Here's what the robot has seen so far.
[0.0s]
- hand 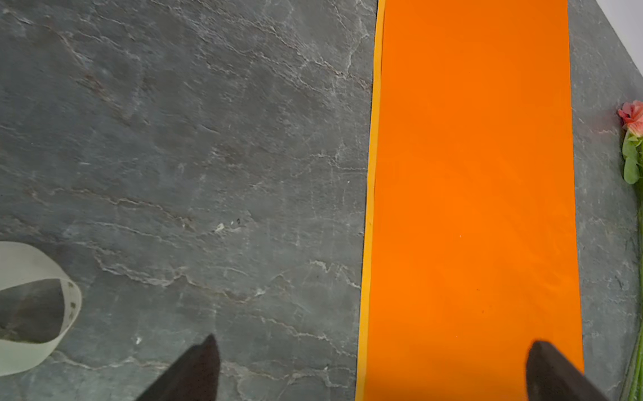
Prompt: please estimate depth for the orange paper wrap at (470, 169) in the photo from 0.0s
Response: Approximately 34 cm.

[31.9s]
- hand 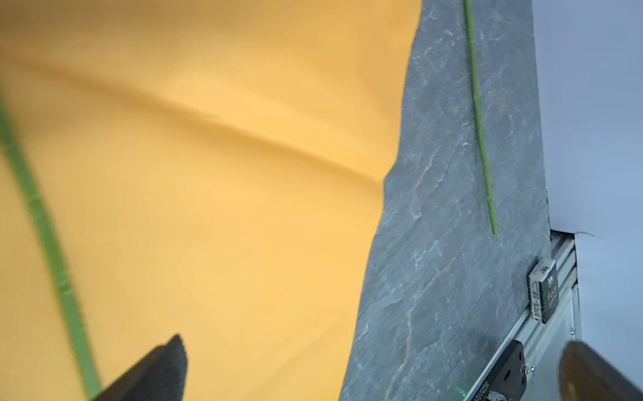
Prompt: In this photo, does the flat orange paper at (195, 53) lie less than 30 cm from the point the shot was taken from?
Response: Yes.

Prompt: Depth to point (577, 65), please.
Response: Approximately 44 cm.

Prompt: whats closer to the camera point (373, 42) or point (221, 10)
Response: Point (221, 10).

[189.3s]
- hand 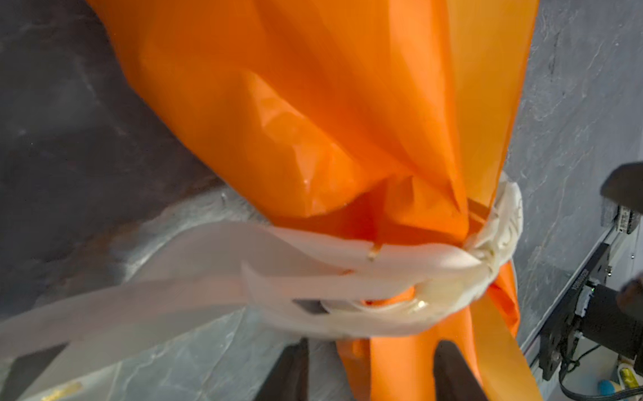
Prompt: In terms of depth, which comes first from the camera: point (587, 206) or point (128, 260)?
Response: Point (128, 260).

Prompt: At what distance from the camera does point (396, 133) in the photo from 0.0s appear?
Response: Approximately 30 cm.

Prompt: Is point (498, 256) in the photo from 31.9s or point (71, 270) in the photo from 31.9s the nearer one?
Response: Point (71, 270) in the photo from 31.9s.

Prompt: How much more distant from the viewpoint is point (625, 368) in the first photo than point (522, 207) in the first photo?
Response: Approximately 11 cm.

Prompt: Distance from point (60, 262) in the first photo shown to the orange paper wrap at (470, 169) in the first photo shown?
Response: Approximately 30 cm.

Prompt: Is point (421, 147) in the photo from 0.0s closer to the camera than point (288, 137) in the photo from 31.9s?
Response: No.

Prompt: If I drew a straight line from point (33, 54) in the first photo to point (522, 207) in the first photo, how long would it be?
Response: Approximately 40 cm.

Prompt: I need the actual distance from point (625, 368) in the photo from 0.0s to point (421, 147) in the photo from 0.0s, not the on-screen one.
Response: Approximately 44 cm.

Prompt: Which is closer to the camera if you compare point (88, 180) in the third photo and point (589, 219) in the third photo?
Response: Point (88, 180) in the third photo.

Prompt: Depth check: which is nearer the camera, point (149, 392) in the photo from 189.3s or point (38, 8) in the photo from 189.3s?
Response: Point (38, 8) in the photo from 189.3s.

